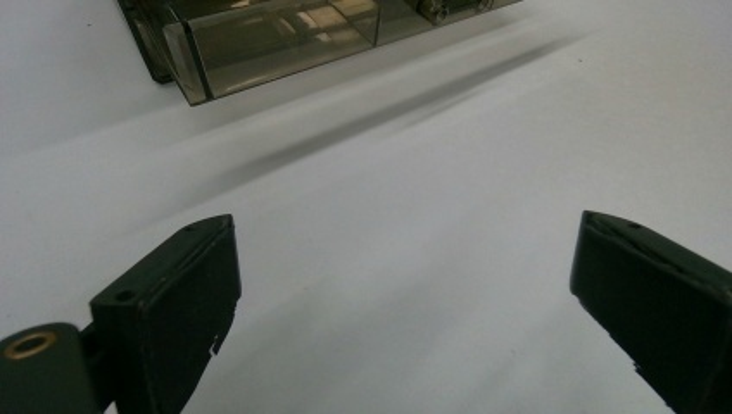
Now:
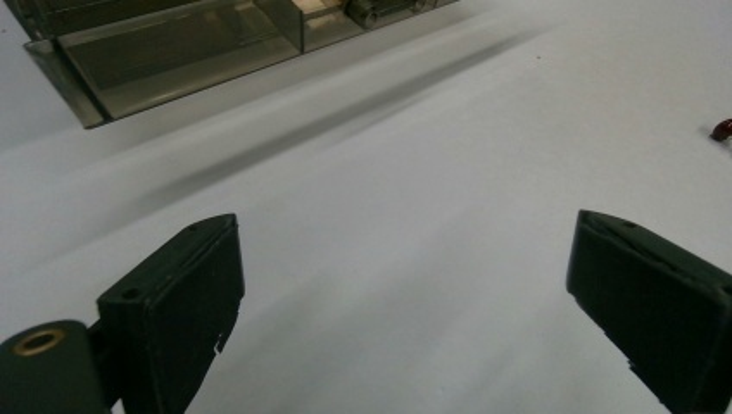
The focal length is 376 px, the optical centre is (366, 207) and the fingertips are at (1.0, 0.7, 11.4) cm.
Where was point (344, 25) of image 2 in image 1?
[413, 21]
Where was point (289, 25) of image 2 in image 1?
[365, 18]
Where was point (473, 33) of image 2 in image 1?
[517, 38]
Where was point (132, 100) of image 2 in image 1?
[231, 82]
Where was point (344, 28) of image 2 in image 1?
[413, 24]
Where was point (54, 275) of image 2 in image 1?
[151, 239]
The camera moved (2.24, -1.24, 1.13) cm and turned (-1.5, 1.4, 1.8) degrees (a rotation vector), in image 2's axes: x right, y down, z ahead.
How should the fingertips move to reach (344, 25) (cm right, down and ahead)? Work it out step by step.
Match in image 1: (413, 21)
Lens distortion: small
Without the rotation = (413, 21) rotated by (1.5, -1.4, -1.8) degrees = (398, 8)
Shift in x = 398 - 344 = 54 px
Pixels from centre = 398 - 366 = 32 px
Depth = (focal length * move right - pixels from centre * move ahead) / shift = (376 * 2.24 - 32 * 1.13) / 54 = (842.24 - 36.16) / 54 = 806.08 / 54 = 14.9 cm
Right of the camera = (x - centre x) * depth / focal length = (344 - 366) * 14.9 / 376 = -0.9 cm
Down from the camera = (y - centre y) * depth / focal length = (25 - 207) * 14.9 / 376 = -7.2 cm
Offset = (right, down, depth) - fingertips = (-0.9, -7.2, 14.9) - (1.0, 0.7, 11.4) = (-1.9, -7.9, 3.5) cm
Between the fingers? no
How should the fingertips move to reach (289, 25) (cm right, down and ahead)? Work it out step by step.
Match in image 1: (365, 18)
Lens distortion: small
Without the rotation = (365, 18) rotated by (1.5, -1.4, -1.8) degrees = (350, 6)
Shift in x = 350 - 289 = 61 px
Pixels from centre = 350 - 366 = -16 px
Depth = (focal length * move right - pixels from centre * move ahead) / shift = (376 * 2.24 - (-16) * 1.13) / 61 = (842.24 - (-18.08)) / 61 = 860.32 / 61 = 14.1 cm
Right of the camera = (x - centre x) * depth / focal length = (289 - 366) * 14.1 / 376 = -2.9 cm
Down from the camera = (y - centre y) * depth / focal length = (25 - 207) * 14.1 / 376 = -6.8 cm
Offset = (right, down, depth) - fingertips = (-2.9, -6.8, 14.1) - (1.0, 0.7, 11.4) = (-3.9, -7.5, 2.7) cm
Between the fingers? no
